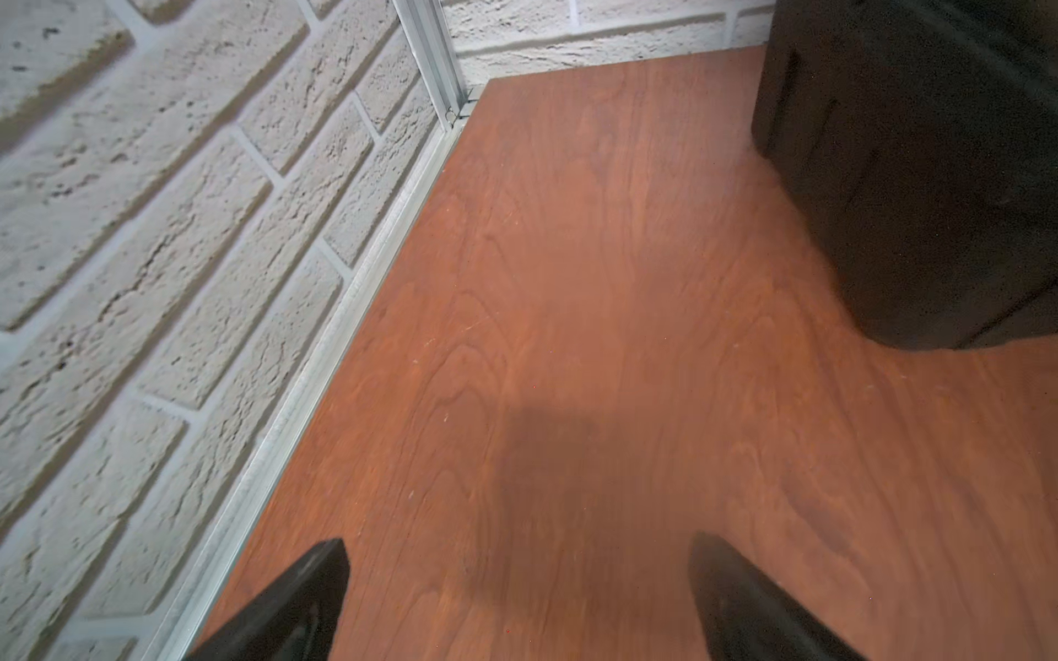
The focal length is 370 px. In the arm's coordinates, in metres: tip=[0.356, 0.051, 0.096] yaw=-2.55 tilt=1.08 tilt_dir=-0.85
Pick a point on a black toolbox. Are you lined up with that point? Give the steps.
Black toolbox: at (916, 171)
Spot straight below the gripper: (566, 574)
Error right in the image ≈ 0.149 m
Error up in the image ≈ 0.113 m
Image right, in the arm's axes = (cos(yaw), sin(yaw)) = (cos(-2.55), sin(-2.55)) = (-0.830, -0.558)
Image up, in the arm's axes = (-sin(yaw), cos(yaw)) = (0.558, -0.830)
Move = error right × image right + error up × image up = 0.149 × (-0.830, -0.558) + 0.113 × (0.558, -0.830) = (-0.061, -0.177) m
Goal = tip + move = (0.356, 0.051) + (-0.061, -0.177) = (0.295, -0.126) m
Distance to move = √((-0.061)² + (-0.177)²) = 0.187 m
Lined up (within 0.02 m)? 0.187 ≥ 0.02, so no
